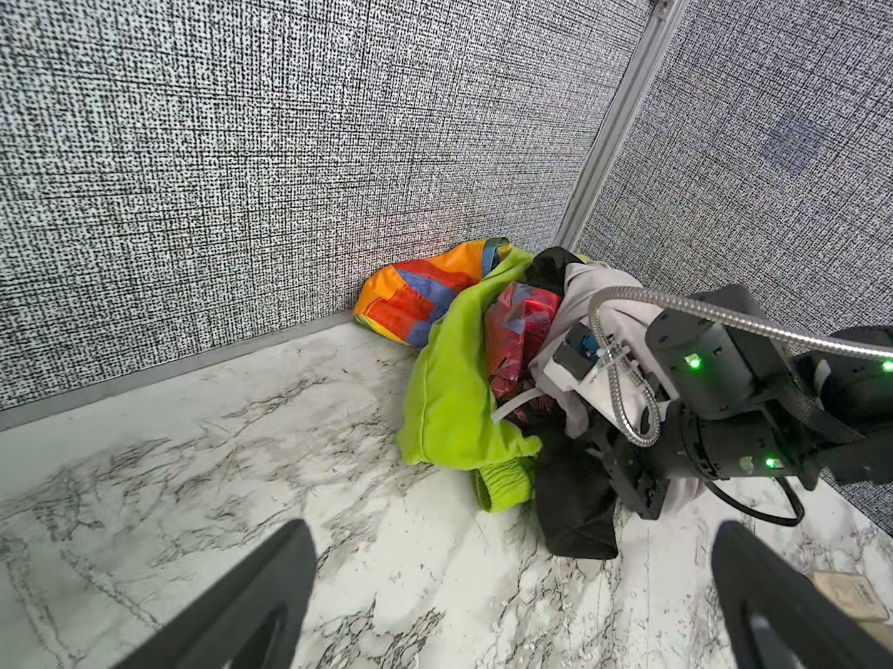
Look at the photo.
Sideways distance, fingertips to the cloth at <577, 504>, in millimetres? right by 68 millimetres
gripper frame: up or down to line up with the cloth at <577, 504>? down
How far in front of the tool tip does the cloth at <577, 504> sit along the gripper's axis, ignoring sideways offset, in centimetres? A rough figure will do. 21 centimetres
